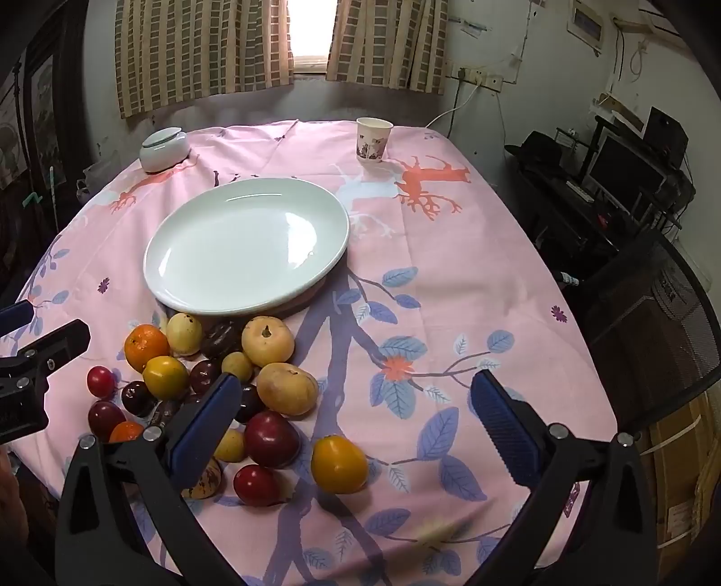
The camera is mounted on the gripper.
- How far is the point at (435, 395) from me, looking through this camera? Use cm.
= 21.4
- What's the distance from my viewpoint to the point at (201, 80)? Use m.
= 0.755
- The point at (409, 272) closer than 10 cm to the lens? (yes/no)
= no
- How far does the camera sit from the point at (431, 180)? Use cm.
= 45.8
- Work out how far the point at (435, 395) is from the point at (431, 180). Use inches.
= 15.2
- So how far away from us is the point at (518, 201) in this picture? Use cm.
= 130.1
